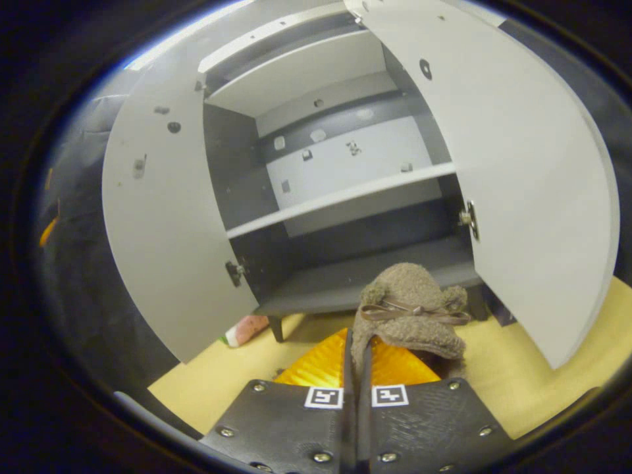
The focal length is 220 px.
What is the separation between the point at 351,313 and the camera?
47.8 cm

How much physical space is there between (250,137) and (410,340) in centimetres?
73.9

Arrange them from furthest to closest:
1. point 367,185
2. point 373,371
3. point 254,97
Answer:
point 254,97
point 367,185
point 373,371

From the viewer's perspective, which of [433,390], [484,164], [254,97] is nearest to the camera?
[433,390]

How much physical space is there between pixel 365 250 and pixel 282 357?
15.31 inches

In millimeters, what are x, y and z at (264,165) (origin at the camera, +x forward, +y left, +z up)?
(677, 184, 275)

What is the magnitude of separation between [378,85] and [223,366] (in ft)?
3.233

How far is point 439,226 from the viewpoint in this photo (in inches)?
19.48

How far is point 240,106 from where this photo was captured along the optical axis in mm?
522

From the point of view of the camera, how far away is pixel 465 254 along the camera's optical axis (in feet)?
1.070

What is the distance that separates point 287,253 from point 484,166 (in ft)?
1.820

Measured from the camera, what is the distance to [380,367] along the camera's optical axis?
0.083 meters

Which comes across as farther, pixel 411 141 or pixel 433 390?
pixel 411 141

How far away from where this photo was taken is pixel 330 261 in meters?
0.608

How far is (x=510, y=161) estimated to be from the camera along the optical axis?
0.105 meters

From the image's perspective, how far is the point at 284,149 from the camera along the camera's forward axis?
647 mm

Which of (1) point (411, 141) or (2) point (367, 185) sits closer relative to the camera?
(2) point (367, 185)

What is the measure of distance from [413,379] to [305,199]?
639mm

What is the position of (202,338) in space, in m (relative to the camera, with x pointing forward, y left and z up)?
(0.286, 0.206, -0.189)

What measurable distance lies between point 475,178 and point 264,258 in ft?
1.578

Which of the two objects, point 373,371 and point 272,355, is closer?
point 373,371

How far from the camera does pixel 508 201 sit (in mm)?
128

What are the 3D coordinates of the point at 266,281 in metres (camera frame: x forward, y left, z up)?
(0.492, 0.123, -0.120)
